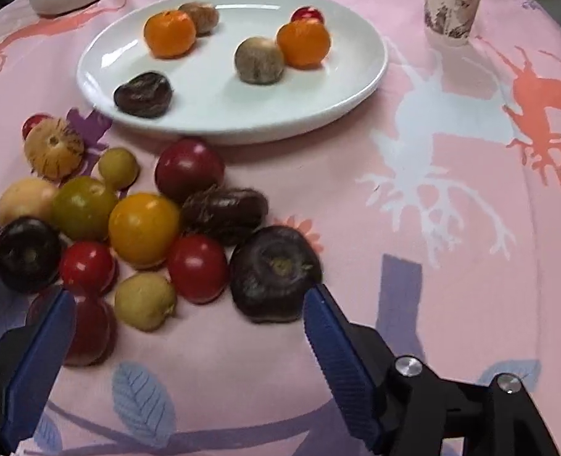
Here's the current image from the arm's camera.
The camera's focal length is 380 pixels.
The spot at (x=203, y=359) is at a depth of 167 millimetres.
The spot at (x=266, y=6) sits 347 millimetres from the camera.
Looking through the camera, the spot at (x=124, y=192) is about 221 millimetres away.
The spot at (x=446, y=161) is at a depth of 239 millimetres.
